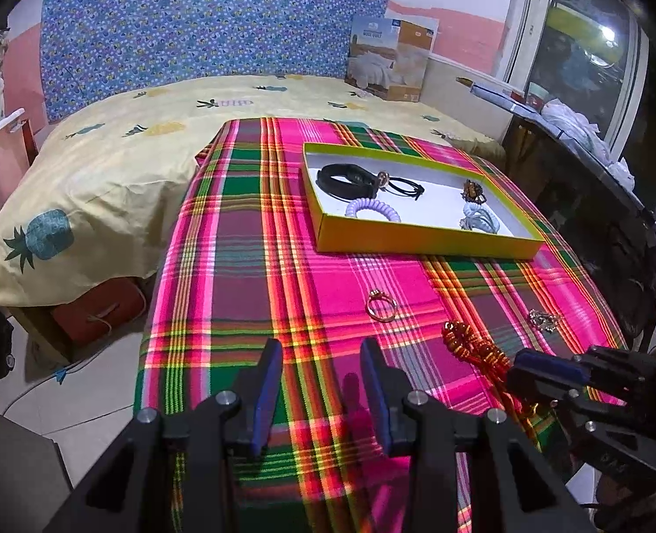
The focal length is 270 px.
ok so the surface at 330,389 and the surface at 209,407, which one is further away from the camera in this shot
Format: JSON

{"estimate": "surface at 330,389"}

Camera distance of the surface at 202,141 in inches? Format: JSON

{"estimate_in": 19.0}

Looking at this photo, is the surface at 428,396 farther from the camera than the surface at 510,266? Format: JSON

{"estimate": false}

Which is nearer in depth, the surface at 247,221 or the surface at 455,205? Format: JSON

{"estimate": "surface at 247,221"}

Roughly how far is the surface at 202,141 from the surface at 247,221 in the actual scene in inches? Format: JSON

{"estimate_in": 16.0}

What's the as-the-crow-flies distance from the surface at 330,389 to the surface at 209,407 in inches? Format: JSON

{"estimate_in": 3.0}

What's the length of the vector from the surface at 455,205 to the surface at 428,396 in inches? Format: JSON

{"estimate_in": 11.6}

